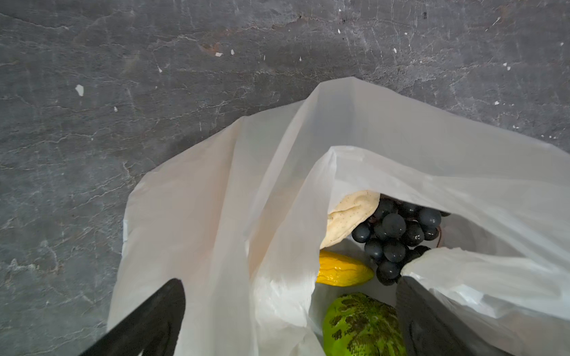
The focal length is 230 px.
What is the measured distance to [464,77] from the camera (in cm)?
27.9

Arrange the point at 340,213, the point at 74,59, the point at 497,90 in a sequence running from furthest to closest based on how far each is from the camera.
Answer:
the point at 497,90
the point at 74,59
the point at 340,213

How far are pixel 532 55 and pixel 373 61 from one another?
0.245 m

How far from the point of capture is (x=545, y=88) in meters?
0.299

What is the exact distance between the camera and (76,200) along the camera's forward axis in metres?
0.211

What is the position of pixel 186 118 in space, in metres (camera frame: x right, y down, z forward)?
(-0.097, -0.055, 0.226)

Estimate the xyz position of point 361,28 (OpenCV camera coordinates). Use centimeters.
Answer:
(9.1, -16.6, 25.8)

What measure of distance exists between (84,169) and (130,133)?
0.159 feet

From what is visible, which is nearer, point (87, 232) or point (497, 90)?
point (87, 232)

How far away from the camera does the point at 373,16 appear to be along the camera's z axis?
0.261 m

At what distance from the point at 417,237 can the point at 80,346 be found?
0.304 metres

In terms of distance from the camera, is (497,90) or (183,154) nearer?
(183,154)

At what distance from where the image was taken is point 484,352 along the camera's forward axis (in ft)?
0.186

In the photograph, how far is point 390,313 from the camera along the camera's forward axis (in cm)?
20.2

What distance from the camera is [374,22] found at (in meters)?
0.261

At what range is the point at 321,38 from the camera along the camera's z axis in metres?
0.250

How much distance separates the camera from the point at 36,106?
0.207 meters

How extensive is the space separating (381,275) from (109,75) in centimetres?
31.3

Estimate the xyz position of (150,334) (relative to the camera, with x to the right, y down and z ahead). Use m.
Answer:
(-0.043, 0.046, 0.076)

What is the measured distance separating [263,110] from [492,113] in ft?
0.967

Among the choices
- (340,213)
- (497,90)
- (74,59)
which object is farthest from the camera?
(497,90)

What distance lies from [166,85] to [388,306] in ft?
0.945
